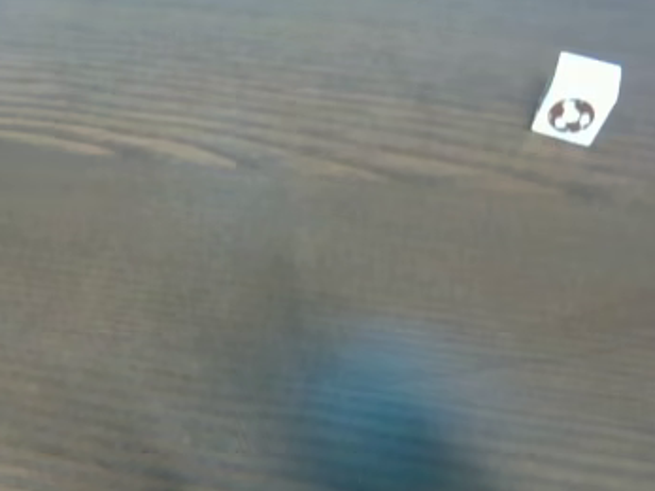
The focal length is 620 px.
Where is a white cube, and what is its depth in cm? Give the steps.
Pixel: (586, 84)
Edges: (548, 89), (610, 109)
Span in pixels = sqrt((610 - 548)**2 + (109 - 89)**2) = 65 px
Physical span ~ 3.1 cm
Distance from the camera = focal length * physical span / span in pixels = 620 * 3.1 / 65 = 29.6 cm
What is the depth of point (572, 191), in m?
0.296
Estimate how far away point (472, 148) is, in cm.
31.4
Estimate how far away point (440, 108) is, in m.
0.332
